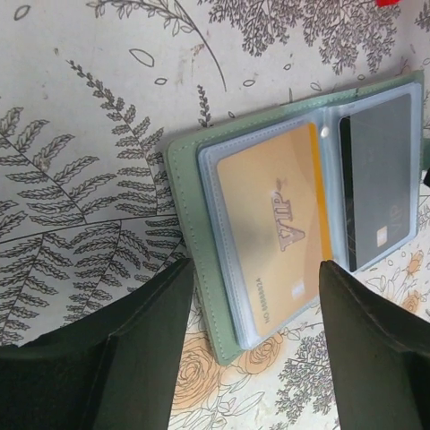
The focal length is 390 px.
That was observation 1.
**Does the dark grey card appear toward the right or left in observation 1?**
Right.

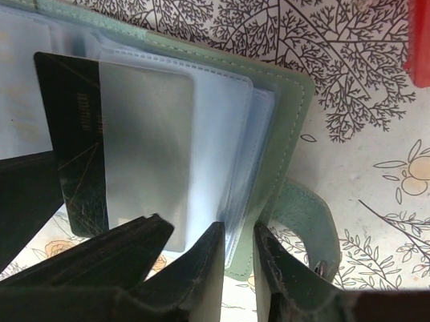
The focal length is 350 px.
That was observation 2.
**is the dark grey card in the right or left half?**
Left.

